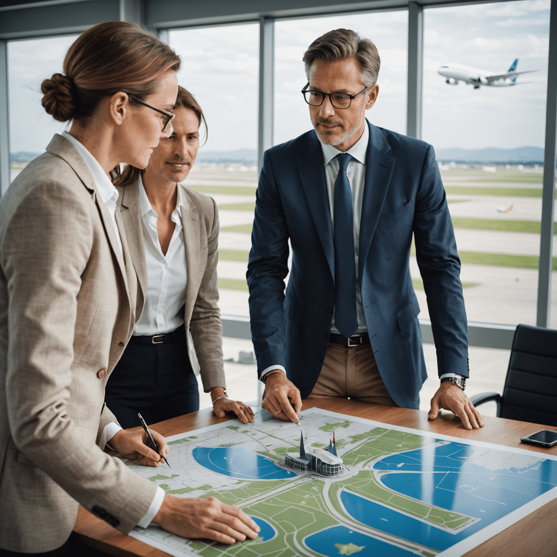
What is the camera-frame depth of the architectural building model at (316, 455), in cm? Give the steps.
Edges: (285, 455), (343, 472)
Real span across the view ≈ 16.0 cm
Apparent span = √((343 − 285)² + (472 − 455)²) = 60 px
Focal length ≈ 600 px
Distance from the camera = focal length × real span ÷ apparent span = 600 × 16.0 ÷ 60 = 160.0 cm
